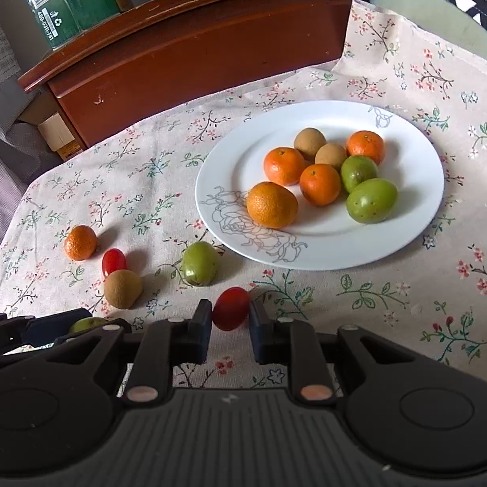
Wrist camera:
Prompt: Suppose the white plate at pixel <324, 238> gets nudged to the right in the picture; would it end up more centred?
Response: no

Prompt: If the arm was aimed at the red tomato at pixel <231, 308> but stopped at the green fruit at pixel <371, 202>, on which side of its target did it miss, right or left?
Response: right

Prompt: Drawing a vertical line through the green fruit at pixel <371, 202>, how many of the red tomato at pixel <231, 308> and the green fruit at pixel <371, 202> lie strictly to its left in the picture: none or one?
Response: one

